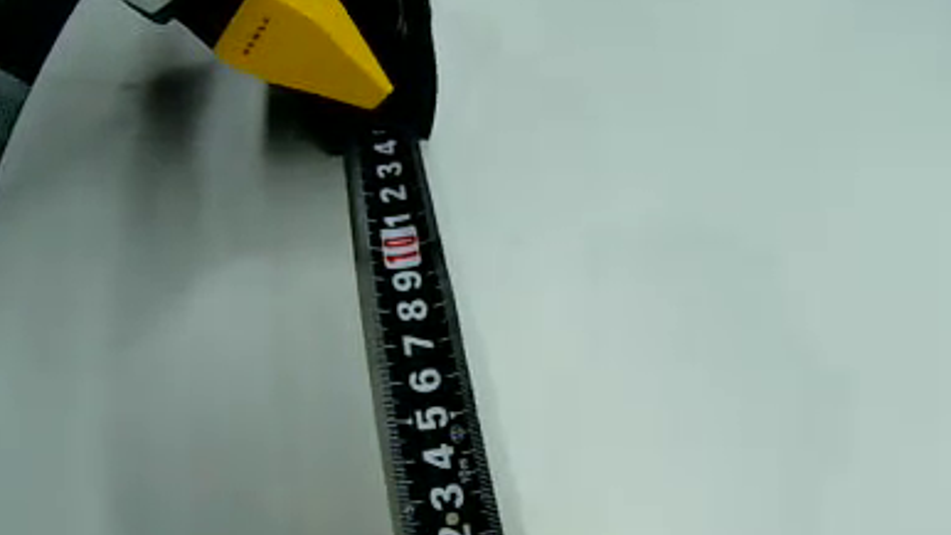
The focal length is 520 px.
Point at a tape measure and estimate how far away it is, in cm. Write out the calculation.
Position in the image: (434, 457)
Endpoints: (375, 386), (467, 368)
Size in pixels = √((467 - 375)² + (386 - 368)²) = 94 px
Physical size ≈ 2.2 cm
Depth = focal length · physical size / size in pixels = 520 · 2.2 / 94 = 12.2 cm
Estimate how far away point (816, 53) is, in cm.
19.8
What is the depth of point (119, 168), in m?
0.170
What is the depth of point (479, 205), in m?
0.161
